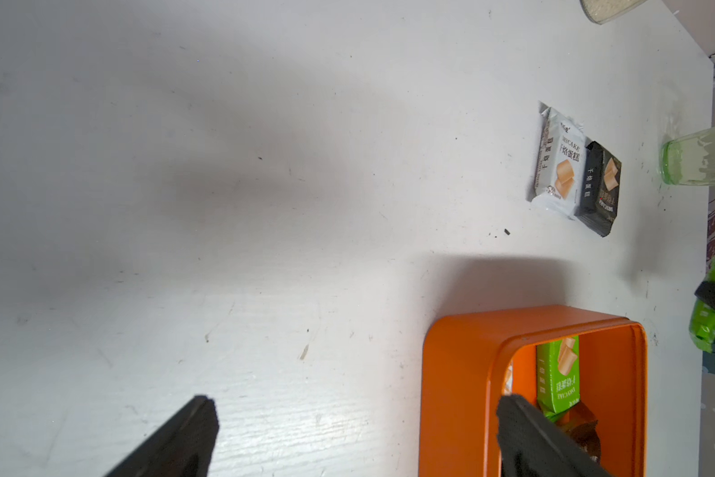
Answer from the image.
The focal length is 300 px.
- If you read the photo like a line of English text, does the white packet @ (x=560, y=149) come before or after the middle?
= after
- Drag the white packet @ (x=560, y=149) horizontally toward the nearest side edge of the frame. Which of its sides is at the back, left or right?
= left
